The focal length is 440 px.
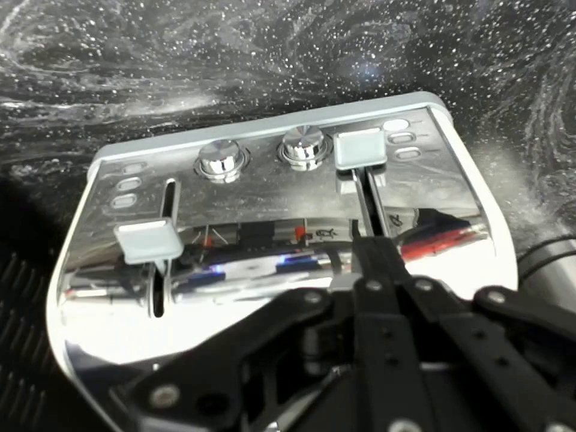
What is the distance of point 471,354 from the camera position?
0.296ft

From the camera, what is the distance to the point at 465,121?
0.354 metres

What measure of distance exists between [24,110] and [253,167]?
0.580 ft

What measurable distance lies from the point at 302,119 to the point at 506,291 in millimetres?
223

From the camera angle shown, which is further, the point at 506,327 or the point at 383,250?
the point at 383,250

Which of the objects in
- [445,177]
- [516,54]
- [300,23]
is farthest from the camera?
[516,54]

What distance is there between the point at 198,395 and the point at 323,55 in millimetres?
270

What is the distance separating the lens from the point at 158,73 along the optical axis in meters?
0.309

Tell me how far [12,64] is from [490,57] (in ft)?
1.095

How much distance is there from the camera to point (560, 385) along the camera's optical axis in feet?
0.351

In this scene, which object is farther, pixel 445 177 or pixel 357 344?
pixel 445 177

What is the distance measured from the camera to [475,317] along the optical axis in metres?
0.104

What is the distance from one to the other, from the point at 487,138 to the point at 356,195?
17.1 cm

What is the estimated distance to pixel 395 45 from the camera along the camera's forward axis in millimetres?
308

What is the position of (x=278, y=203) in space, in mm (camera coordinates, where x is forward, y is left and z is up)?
(267, 6, 8)

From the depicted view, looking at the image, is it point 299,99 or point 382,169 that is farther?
point 299,99

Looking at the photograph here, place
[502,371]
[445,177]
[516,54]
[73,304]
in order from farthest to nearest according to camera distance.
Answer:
[516,54], [445,177], [73,304], [502,371]

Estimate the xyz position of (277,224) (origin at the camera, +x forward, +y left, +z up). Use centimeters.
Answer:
(25.6, 0.6, -0.5)

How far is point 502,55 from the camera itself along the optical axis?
319 mm

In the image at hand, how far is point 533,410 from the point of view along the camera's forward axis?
7.3 centimetres

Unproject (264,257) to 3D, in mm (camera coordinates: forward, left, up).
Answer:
(241, 13, -23)

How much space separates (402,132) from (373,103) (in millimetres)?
37

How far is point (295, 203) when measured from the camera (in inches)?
10.44
